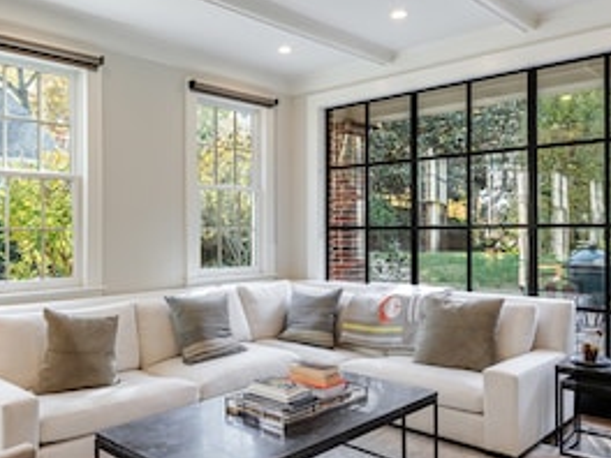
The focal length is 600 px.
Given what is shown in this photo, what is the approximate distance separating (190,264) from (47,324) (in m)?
1.67

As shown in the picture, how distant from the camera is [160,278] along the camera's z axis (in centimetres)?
453

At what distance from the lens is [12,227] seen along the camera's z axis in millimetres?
3701

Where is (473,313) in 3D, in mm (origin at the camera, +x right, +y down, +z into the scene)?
(1014, 528, 3884)

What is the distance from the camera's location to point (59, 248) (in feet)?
13.0

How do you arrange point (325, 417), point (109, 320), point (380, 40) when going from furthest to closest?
point (380, 40)
point (109, 320)
point (325, 417)

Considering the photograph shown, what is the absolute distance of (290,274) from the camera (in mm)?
5790

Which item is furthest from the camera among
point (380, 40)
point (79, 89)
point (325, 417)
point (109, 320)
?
point (380, 40)

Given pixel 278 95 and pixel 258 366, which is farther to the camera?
pixel 278 95

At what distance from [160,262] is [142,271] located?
0.18 m

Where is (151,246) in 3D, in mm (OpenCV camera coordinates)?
(-1202, 130, 4456)

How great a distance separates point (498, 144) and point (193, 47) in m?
2.45

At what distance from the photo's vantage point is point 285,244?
5.75 m

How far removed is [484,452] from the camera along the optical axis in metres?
3.46

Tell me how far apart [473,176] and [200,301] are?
2335 mm

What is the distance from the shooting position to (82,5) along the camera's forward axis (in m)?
3.69

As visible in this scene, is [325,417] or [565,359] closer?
[325,417]

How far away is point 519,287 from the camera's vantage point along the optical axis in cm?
459

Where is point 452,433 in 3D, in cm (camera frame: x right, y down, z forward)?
(82, 118, 357)

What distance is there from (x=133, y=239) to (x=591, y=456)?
3.20m

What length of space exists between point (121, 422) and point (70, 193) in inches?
68.1

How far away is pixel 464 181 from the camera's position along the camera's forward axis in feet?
16.0

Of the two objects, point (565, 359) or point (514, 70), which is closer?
point (565, 359)
